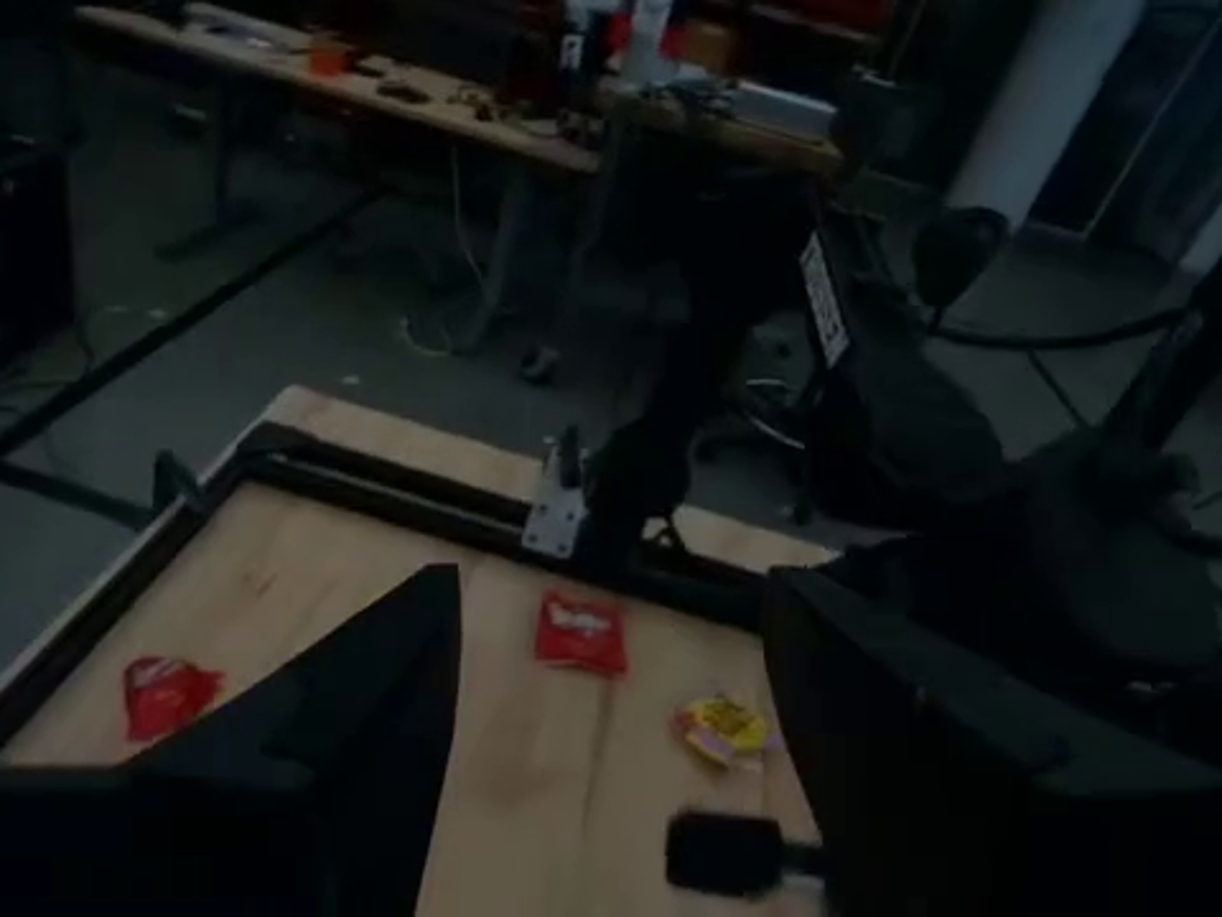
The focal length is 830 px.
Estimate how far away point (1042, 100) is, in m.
4.600
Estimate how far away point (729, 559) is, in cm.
89.8
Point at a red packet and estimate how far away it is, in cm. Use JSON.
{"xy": [169, 689], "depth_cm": 58.5}
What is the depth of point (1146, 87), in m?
4.837
